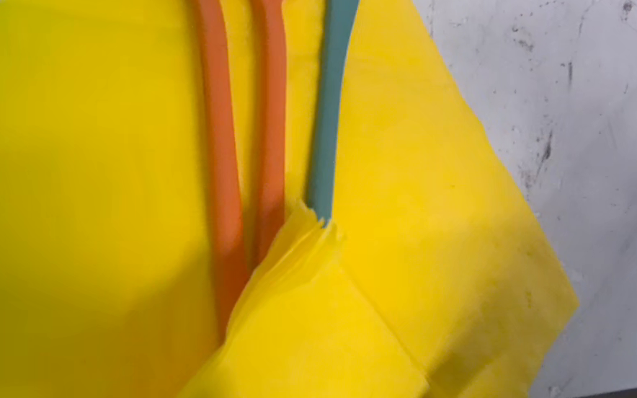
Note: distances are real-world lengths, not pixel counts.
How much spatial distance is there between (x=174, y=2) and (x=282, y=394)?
102 mm

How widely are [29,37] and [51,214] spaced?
1.50 inches

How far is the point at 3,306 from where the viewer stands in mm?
98

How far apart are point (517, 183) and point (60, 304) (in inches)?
6.86

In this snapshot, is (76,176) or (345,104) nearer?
(76,176)

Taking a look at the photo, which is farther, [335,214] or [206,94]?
[335,214]

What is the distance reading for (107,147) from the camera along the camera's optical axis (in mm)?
111

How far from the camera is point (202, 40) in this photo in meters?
0.125

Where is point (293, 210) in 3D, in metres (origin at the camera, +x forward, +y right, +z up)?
(0.139, -0.008, -0.003)

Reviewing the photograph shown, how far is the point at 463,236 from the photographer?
18.3cm

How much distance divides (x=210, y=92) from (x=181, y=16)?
2.0 cm

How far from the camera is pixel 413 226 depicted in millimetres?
170

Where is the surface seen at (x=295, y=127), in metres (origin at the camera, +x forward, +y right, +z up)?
(0.143, -0.008, 0.019)

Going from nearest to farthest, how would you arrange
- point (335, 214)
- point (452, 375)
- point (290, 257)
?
point (290, 257) < point (335, 214) < point (452, 375)

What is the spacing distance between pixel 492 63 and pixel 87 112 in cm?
15.6

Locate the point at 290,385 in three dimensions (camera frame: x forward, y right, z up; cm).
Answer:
(13.4, -0.9, -4.8)

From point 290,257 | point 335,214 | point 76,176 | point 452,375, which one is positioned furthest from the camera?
point 452,375

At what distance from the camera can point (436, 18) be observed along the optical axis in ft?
0.607

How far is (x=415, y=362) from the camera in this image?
0.166m

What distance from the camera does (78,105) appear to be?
4.26 inches

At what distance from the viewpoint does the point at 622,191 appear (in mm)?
254

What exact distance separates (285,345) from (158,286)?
39mm

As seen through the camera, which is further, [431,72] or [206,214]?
[431,72]
